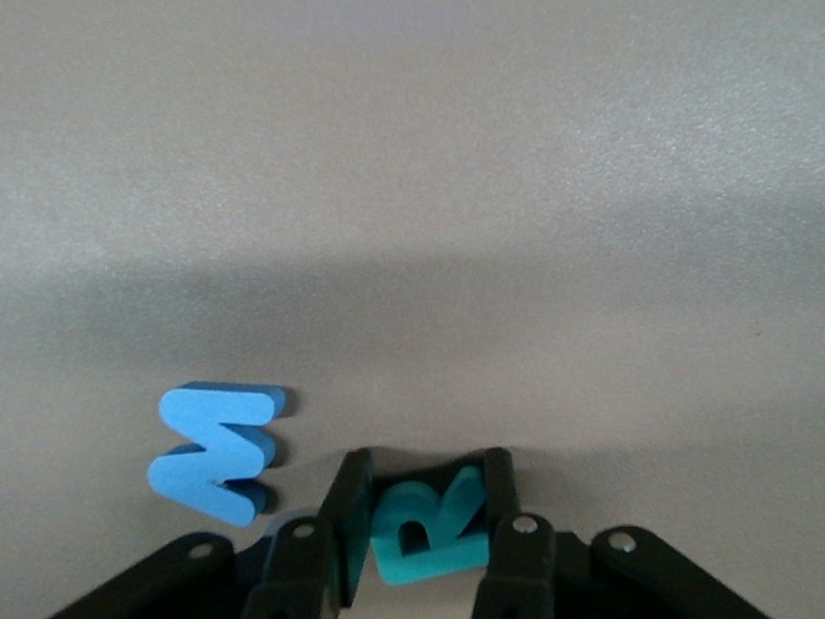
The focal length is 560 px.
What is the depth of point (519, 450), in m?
0.158
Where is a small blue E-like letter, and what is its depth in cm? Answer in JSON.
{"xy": [206, 475], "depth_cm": 15.4}
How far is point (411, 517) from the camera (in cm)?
14.9
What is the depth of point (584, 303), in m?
0.154
